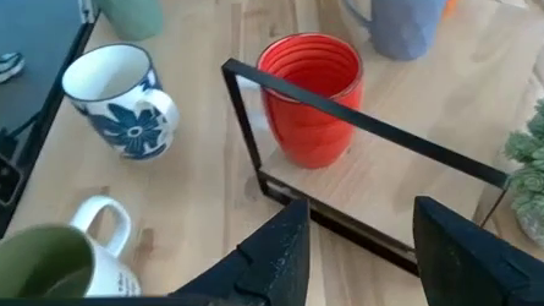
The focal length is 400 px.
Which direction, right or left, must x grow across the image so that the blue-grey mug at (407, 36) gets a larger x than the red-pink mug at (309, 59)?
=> right
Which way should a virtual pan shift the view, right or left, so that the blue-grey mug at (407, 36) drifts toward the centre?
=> right
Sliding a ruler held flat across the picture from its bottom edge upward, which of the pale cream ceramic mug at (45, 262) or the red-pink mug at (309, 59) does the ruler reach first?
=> the pale cream ceramic mug
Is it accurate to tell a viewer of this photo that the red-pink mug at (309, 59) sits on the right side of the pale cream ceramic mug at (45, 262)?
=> yes
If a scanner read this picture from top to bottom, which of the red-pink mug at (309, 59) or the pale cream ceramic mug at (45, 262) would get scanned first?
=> the red-pink mug
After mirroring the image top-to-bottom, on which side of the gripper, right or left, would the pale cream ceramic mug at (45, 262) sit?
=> left
